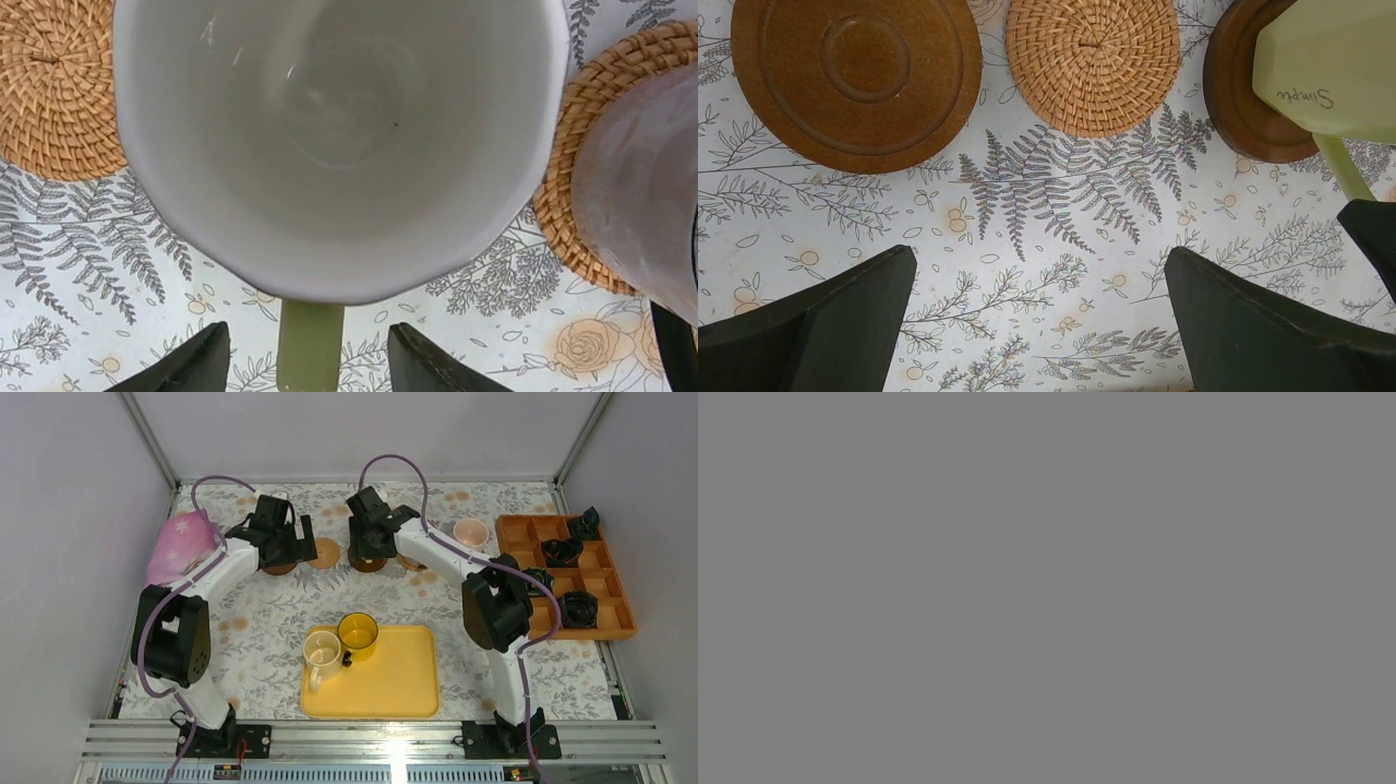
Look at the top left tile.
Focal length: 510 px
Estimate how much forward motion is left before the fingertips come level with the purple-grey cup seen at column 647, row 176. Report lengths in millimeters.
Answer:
32 millimeters
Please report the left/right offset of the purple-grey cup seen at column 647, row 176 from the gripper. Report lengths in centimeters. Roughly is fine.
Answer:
10 centimeters right
